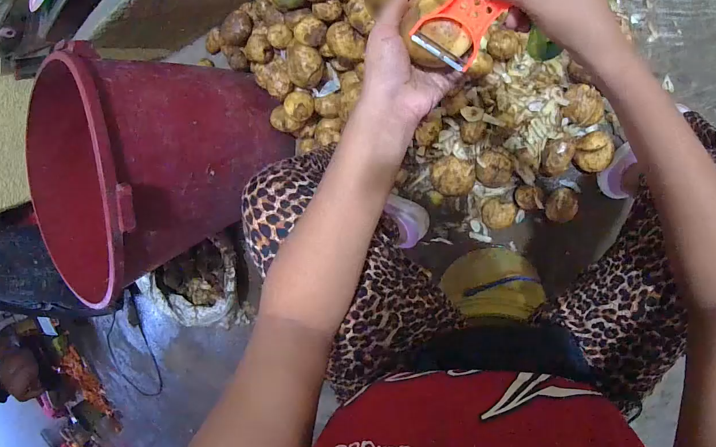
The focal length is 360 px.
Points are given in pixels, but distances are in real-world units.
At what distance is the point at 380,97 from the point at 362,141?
3.9 centimetres

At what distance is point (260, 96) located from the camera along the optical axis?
0.72 metres

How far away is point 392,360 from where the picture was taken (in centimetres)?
37.9

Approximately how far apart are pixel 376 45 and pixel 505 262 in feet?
1.79

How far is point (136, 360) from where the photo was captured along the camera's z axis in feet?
4.73

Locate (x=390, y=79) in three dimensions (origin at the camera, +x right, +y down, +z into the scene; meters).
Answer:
(0.025, -0.116, 0.267)

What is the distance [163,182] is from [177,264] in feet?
1.95

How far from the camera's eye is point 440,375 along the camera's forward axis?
266 mm

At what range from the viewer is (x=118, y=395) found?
65.77 inches

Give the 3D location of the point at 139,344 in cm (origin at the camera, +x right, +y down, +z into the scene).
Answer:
(-104.4, 57.6, 137.4)

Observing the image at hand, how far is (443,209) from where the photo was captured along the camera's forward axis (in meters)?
0.75

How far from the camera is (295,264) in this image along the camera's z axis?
11.59 inches

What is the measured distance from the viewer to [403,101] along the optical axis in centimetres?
27.7

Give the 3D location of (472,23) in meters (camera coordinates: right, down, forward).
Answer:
(0.088, -0.159, 0.237)

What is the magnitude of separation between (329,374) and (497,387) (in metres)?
0.22

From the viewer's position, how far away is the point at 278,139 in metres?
0.76

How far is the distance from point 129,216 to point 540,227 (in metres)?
0.75

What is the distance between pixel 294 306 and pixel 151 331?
136.9 cm
